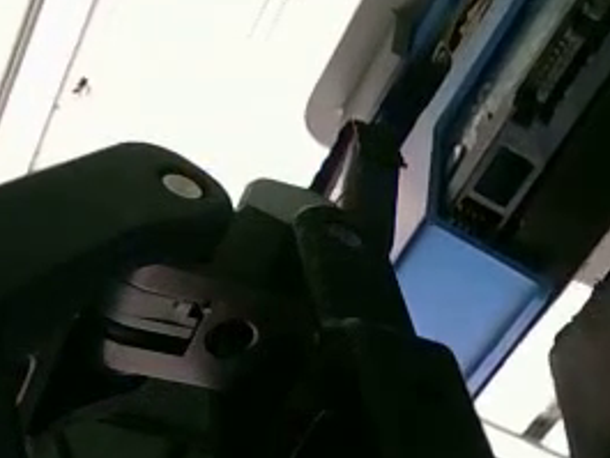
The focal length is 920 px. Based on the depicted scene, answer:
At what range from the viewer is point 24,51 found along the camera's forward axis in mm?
296

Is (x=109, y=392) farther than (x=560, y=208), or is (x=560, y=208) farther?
(x=560, y=208)

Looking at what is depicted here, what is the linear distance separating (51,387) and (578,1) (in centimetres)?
8.0

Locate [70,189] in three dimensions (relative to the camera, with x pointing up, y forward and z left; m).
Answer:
(0.004, 0.098, 0.024)

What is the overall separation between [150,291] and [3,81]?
220mm

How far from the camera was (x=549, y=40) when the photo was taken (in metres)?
0.121

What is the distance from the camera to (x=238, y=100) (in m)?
0.294

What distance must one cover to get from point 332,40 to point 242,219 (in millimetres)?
175

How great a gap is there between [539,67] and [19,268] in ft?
0.237

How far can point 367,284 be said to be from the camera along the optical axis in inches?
4.16

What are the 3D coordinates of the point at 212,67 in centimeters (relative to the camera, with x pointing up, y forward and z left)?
(4.9, 29.0, 2.7)

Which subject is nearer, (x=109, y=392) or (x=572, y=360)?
(x=109, y=392)

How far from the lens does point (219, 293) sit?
0.104m

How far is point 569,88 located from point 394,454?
0.213 feet

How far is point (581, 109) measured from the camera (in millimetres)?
122

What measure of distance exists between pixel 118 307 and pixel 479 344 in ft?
0.193

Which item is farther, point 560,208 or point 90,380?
point 560,208

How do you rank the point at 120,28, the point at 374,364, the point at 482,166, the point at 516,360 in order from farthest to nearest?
the point at 516,360, the point at 120,28, the point at 482,166, the point at 374,364

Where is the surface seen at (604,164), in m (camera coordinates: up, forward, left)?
(0.009, 0.125, -0.042)

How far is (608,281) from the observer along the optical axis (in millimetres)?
146

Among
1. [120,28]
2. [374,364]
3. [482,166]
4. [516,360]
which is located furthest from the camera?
[516,360]

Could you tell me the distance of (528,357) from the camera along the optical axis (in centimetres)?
32.6

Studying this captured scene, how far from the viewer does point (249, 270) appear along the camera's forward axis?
107mm
